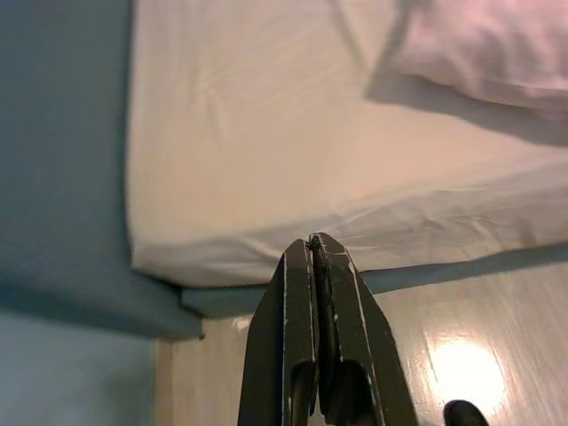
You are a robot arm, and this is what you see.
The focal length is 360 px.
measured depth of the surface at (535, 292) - 74 centimeters.
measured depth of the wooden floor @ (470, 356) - 71 centimeters.
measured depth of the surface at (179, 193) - 52 centimeters.
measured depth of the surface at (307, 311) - 7 centimeters.
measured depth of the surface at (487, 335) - 72 centimeters.
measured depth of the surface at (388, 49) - 54 centimeters.
